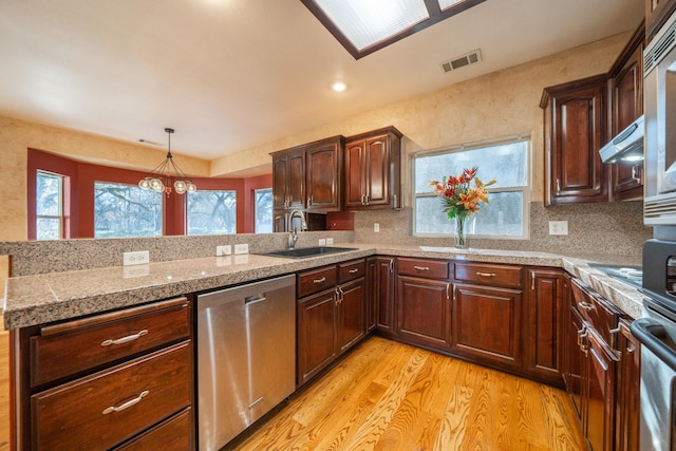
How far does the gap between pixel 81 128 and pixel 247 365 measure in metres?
5.09

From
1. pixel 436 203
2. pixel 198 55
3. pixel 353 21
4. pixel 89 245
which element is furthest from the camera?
pixel 436 203

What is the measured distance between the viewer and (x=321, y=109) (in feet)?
10.9

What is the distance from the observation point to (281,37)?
79.5 inches

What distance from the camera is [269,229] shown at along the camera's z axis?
617cm

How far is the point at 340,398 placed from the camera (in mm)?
1701

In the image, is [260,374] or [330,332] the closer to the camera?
[260,374]

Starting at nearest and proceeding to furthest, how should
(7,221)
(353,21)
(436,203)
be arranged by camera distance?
(353,21) → (436,203) → (7,221)

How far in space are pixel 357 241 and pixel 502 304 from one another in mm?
1777

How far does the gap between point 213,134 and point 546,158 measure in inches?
184

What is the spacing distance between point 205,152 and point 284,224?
3299 mm

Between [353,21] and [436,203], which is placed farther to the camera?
[436,203]

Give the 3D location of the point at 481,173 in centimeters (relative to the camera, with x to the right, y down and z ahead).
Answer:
(148, -54, 260)

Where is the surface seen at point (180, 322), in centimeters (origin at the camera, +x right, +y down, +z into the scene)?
(-68, 42, 109)

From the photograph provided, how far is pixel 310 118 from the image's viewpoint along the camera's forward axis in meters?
3.63

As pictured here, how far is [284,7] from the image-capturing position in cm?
174

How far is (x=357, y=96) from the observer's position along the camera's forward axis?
296 cm

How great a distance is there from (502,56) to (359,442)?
10.3 ft

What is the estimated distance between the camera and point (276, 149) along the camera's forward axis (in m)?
4.61

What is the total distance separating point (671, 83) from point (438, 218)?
85.7 inches

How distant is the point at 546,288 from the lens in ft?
5.85

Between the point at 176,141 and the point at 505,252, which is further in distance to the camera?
the point at 176,141

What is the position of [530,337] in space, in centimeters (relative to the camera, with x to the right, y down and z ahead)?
(141, 82, 184)
